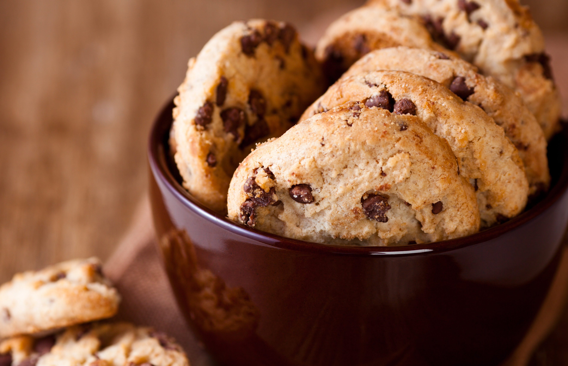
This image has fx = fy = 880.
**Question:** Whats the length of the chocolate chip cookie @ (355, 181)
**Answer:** ~2.4 in

